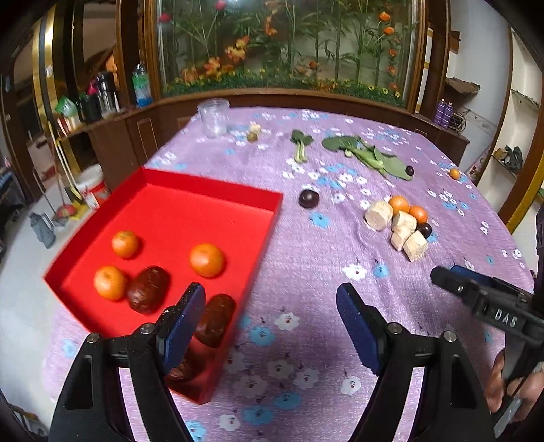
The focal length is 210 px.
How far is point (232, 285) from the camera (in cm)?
19.9
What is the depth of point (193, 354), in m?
0.147
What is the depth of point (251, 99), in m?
1.120
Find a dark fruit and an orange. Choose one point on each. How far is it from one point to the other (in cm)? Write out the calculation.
Dark fruit: pixel (308, 198), depth: about 27.6 cm
Orange: pixel (206, 260), depth: about 18.8 cm
Offset across the image: about 13.1 cm
Depth offset = 27.6 - 18.8 = 8.8 cm
Straight-line distance = sqrt(offset across the image^2 + depth offset^2) = sqrt(13.1^2 + 8.8^2) = 15.8 cm
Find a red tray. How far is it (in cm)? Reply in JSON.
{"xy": [174, 212], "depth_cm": 26.4}
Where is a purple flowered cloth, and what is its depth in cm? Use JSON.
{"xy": [295, 379], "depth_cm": 13.9}
